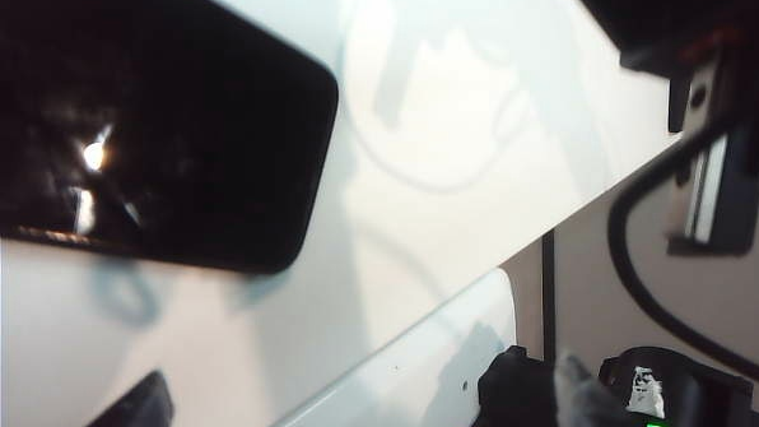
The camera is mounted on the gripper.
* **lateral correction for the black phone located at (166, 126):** Left: 0.063m
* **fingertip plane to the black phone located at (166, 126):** 0.082m
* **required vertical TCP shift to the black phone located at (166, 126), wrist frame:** Up: 0.006m
